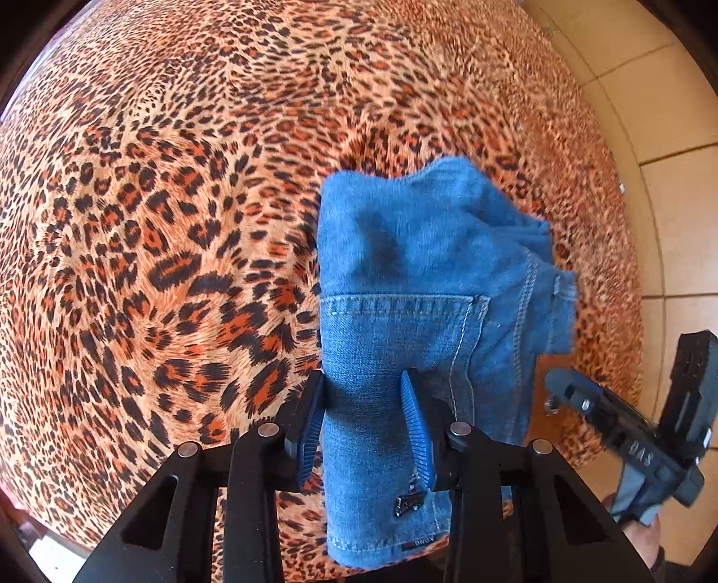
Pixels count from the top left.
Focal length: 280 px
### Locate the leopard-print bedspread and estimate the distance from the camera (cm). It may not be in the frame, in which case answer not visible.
(158,224), 15.4 cm

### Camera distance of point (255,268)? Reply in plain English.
Around 17.4 cm.

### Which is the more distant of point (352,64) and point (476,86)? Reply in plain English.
That would be point (476,86).

